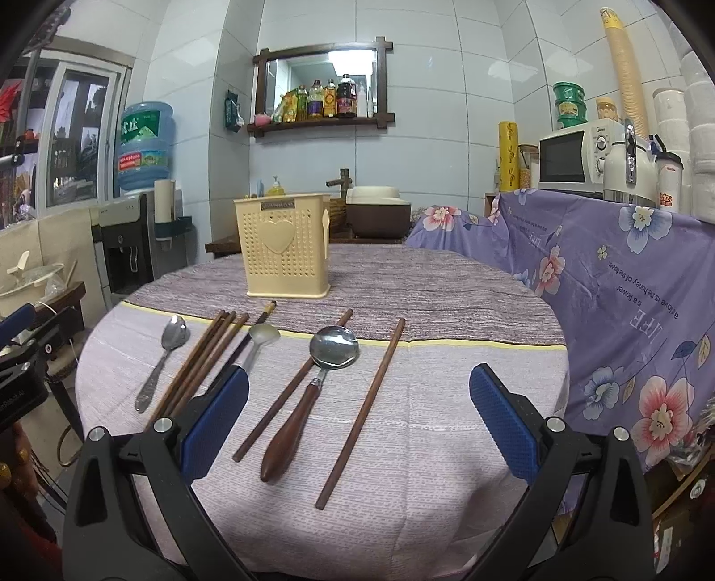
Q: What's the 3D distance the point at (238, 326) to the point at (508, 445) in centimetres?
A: 31.5 cm
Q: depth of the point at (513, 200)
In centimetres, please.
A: 98.5 cm
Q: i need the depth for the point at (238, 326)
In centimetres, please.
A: 31.4 cm
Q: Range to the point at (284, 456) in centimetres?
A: 13.9 cm
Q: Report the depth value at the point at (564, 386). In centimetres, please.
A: 19.3 cm
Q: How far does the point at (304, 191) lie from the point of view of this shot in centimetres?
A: 136.1 cm
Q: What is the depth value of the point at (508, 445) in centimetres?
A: 6.9 cm
